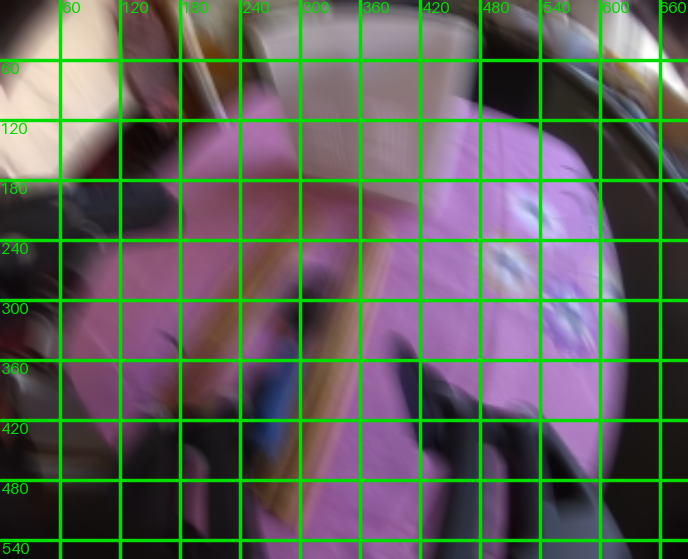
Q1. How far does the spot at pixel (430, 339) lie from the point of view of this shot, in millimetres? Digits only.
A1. 170

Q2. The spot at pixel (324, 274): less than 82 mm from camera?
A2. no

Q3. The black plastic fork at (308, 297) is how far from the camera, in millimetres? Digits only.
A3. 189

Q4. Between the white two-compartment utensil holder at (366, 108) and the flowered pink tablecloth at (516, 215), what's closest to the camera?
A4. white two-compartment utensil holder

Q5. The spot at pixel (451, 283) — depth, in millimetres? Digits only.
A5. 186

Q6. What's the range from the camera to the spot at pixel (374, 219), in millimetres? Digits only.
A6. 213

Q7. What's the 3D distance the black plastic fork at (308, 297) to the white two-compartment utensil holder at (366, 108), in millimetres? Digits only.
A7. 139

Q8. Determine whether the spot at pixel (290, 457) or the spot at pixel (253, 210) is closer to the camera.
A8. spot at pixel (290, 457)

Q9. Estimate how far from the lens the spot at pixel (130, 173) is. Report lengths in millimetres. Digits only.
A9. 1643

